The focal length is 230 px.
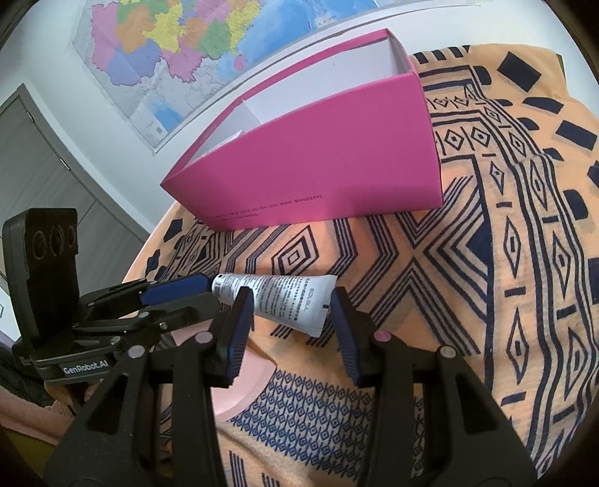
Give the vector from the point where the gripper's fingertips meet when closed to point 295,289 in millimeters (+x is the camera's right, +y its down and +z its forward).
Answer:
(2, -5, 3)

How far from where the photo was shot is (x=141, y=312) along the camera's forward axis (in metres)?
0.11

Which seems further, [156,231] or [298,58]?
[156,231]

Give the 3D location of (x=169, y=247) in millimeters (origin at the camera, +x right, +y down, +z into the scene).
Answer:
(-222, 23, 381)

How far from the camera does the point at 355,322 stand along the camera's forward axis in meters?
0.09

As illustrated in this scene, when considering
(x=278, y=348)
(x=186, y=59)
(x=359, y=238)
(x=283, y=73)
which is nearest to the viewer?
(x=278, y=348)

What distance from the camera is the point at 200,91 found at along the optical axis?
1.400 feet

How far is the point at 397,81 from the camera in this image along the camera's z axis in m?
0.09

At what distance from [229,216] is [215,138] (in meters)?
0.16

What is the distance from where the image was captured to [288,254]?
0.21 metres

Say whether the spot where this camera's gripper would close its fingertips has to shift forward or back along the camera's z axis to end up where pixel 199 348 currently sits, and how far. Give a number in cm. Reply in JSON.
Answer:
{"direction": "back", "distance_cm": 5.9}

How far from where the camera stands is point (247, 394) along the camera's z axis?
0.13 metres

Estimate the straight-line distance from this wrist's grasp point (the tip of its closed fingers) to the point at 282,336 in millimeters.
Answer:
47

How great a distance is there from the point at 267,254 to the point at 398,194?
0.13 meters

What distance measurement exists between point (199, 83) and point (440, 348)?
0.58 metres

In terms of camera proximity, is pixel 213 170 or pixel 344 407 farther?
pixel 213 170

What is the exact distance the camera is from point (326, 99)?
0.368ft

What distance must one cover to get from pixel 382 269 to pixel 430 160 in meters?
0.08

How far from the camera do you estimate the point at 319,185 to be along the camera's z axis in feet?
0.57

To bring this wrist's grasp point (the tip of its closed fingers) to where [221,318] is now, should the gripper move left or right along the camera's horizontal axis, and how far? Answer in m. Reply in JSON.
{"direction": "left", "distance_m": 0.031}

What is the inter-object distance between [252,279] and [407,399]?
12.2cm

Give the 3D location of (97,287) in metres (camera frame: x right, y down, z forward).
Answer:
(-1.122, 0.305, 0.968)

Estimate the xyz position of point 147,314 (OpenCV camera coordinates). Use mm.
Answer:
(-82, 45, 109)

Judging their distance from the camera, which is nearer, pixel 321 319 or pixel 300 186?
pixel 321 319

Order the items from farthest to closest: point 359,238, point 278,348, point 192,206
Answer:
point 192,206 → point 359,238 → point 278,348

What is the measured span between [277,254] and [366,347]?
0.503ft

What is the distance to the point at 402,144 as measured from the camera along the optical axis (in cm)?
12.0
